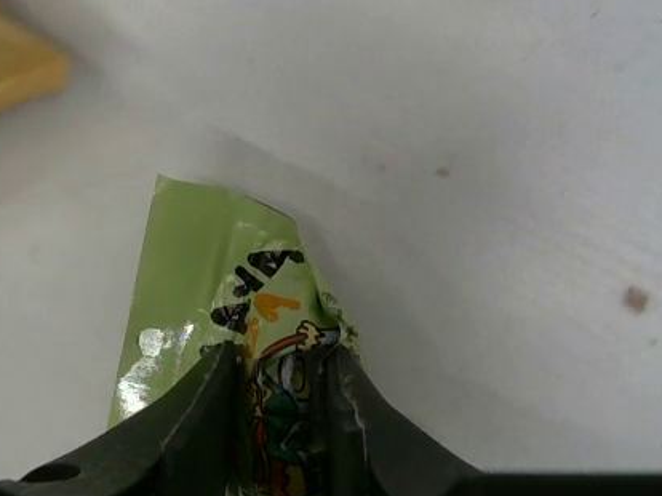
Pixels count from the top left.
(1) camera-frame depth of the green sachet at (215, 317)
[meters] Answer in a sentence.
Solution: It's about 0.145m away.
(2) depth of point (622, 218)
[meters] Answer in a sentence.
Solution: It's about 0.150m away.
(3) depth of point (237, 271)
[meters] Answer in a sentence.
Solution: It's about 0.145m away.
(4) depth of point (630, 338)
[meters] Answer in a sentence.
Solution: It's about 0.151m away.
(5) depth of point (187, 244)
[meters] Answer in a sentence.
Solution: It's about 0.148m away.
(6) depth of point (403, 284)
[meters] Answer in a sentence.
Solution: It's about 0.159m away.
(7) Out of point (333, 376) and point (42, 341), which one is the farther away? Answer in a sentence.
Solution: Point (42, 341) sits farther back.
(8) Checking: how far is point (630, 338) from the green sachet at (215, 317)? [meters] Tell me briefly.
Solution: Close to 0.100m.
